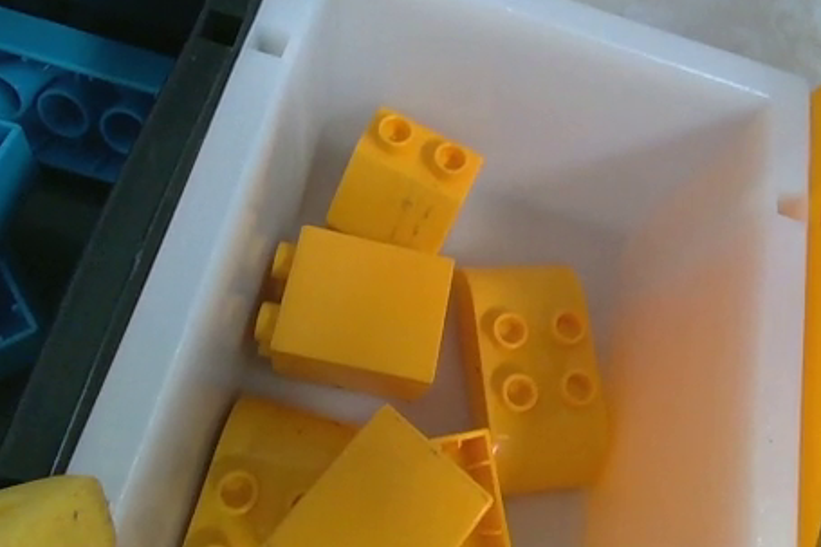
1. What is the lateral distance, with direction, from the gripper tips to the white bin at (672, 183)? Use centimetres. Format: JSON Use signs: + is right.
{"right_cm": 5.5}
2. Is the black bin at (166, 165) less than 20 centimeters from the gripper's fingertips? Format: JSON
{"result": true}
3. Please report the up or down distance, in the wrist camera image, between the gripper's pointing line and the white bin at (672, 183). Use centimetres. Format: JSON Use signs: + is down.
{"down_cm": -0.7}
